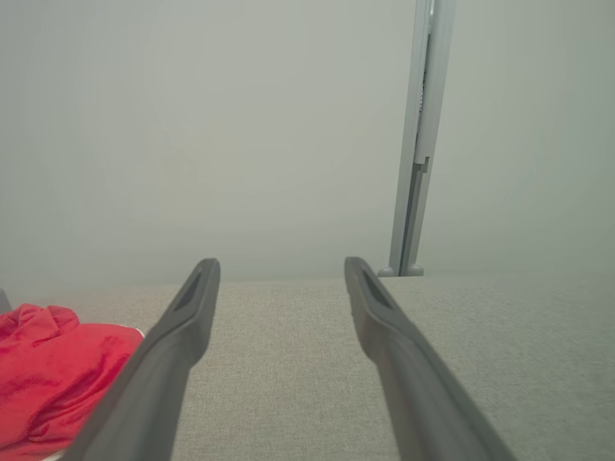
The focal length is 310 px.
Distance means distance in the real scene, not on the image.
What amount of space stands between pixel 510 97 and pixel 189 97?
63.3 cm

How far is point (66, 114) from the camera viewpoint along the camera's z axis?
0.56 metres

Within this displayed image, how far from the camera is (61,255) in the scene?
0.64 m

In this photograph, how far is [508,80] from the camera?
2.115 feet

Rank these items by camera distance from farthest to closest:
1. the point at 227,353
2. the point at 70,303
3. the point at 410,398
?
the point at 70,303
the point at 227,353
the point at 410,398

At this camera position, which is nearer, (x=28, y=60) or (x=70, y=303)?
(x=70, y=303)

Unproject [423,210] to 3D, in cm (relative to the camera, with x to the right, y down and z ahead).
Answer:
(25.8, -4.4, 71.5)

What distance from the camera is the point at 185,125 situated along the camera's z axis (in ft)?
1.95

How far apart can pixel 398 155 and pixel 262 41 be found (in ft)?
1.12

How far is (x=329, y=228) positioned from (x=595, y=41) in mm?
651

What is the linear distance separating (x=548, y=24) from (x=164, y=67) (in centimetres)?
73.4

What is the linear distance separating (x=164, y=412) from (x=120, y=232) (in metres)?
0.69

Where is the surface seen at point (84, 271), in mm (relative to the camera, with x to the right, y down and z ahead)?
(-492, 91, 655)

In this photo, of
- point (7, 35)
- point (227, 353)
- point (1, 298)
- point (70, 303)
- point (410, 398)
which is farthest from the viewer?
point (1, 298)

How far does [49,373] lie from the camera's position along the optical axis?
0.668 feet

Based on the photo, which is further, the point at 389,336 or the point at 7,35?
the point at 7,35

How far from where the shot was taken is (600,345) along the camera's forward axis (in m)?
0.31

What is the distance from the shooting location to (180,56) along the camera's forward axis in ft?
1.82

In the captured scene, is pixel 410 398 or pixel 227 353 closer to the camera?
pixel 410 398

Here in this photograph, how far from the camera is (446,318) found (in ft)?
1.14

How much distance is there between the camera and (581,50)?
0.64 metres

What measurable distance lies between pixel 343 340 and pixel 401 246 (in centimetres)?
47.3

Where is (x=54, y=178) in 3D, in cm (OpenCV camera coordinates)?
(-50.2, -10.5, 58.7)
